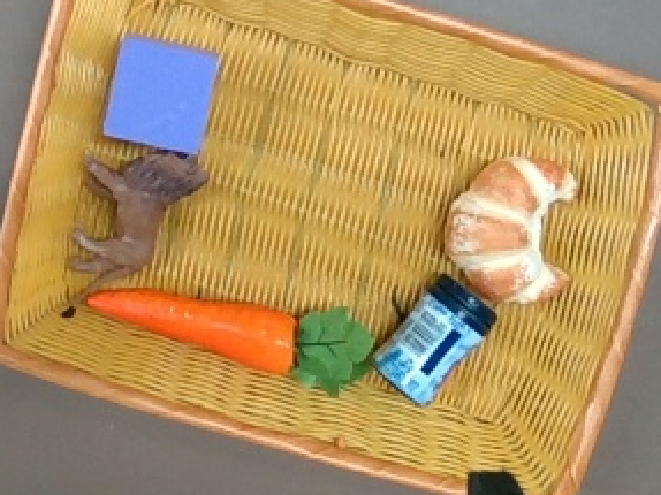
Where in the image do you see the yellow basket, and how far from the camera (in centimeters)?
(606,275), 57.9 centimeters

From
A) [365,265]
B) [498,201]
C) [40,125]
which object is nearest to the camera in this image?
[40,125]

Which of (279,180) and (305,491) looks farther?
(305,491)

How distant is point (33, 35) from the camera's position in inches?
22.44

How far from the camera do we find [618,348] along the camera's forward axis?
56.7 centimetres

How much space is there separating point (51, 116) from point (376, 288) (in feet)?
0.794

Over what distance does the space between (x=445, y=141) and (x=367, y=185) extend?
0.060 metres

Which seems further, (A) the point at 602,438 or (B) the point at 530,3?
(A) the point at 602,438

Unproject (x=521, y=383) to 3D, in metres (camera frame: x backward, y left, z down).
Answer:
(-0.622, -0.128, 0.090)

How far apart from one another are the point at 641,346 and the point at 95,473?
0.386m

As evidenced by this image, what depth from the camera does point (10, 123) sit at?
578 mm

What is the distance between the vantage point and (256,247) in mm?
602

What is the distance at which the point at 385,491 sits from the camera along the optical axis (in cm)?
63.7

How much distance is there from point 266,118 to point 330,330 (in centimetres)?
14.5

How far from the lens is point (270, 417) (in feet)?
1.886

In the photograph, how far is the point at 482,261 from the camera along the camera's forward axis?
0.574m

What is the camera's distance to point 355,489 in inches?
25.01

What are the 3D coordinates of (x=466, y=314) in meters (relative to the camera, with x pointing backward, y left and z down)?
(-0.577, -0.085, 0.041)
